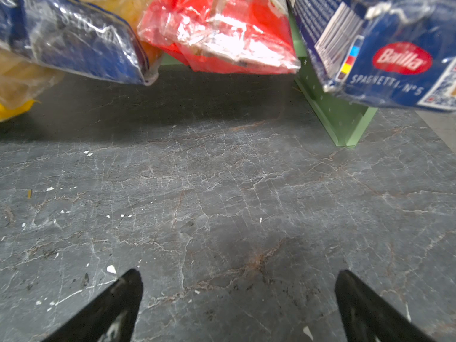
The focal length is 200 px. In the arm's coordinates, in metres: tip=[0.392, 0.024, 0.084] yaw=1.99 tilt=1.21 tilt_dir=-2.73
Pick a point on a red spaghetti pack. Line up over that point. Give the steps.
Red spaghetti pack: pixel (221, 28)
Going straight down, the gripper lands at: (235, 308)
Error right in the image ≈ -0.009 m
Error up in the image ≈ 0.088 m
Image right, in the arm's axes = (cos(yaw), sin(yaw)) = (cos(1.99), sin(1.99)) = (-0.407, 0.913)
Image up, in the arm's axes = (-sin(yaw), cos(yaw)) = (-0.913, -0.407)
Move = error right * image right + error up * image up = -0.009 * (-0.407, 0.913) + 0.088 * (-0.913, -0.407) = (-0.077, -0.044) m
Goal = tip + move = (0.392, 0.024) + (-0.077, -0.044) = (0.315, -0.020) m
Distance to move = sqrt((-0.077)^2 + (-0.044)^2) = 0.089 m
Already lined up (within 0.02 m)? 0.089 >= 0.02, so no
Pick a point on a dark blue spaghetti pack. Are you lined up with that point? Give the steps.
Dark blue spaghetti pack: pixel (415, 47)
Going straight down, the gripper lands at: (235, 308)
Error right in the image ≈ 0.070 m
Error up in the image ≈ 0.058 m
Image right, in the arm's axes = (cos(yaw), sin(yaw)) = (cos(1.99), sin(1.99)) = (-0.407, 0.913)
Image up, in the arm's axes = (-sin(yaw), cos(yaw)) = (-0.913, -0.407)
Move = error right * image right + error up * image up = 0.070 * (-0.407, 0.913) + 0.058 * (-0.913, -0.407) = (-0.081, 0.040) m
Goal = tip + move = (0.392, 0.024) + (-0.081, 0.040) = (0.311, 0.064) m
Distance to move = sqrt((-0.081)^2 + 0.040^2) = 0.090 m
Lined up (within 0.02 m)? 0.090 >= 0.02, so no
